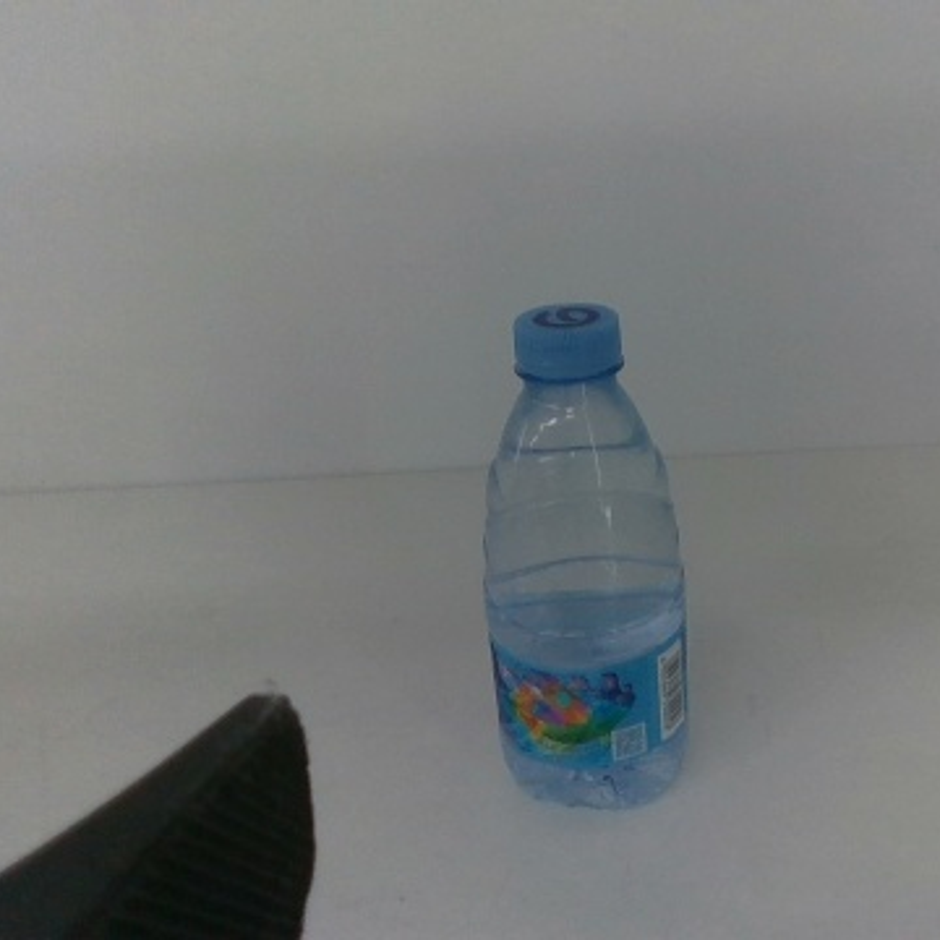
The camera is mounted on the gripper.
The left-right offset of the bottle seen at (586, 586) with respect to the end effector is 1.4 cm left.
